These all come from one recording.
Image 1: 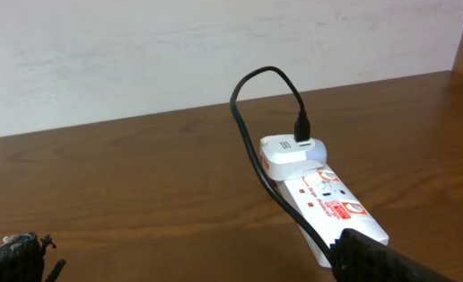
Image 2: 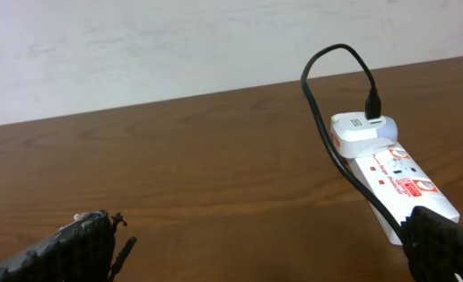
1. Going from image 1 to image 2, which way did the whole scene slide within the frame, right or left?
right
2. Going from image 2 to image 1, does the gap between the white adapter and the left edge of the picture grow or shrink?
shrink
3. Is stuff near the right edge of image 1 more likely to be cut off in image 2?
yes
